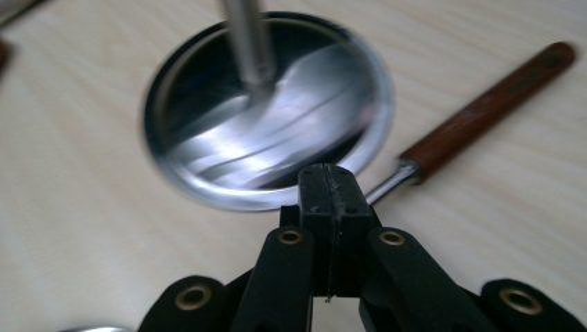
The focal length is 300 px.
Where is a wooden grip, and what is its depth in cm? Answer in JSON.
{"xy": [488, 105], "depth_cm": 15.5}
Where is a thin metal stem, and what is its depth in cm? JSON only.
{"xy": [388, 181], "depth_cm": 14.5}
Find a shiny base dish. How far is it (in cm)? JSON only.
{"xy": [208, 181], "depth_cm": 15.4}
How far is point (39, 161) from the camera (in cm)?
17.2
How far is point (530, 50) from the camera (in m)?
0.183
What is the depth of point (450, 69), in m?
0.180
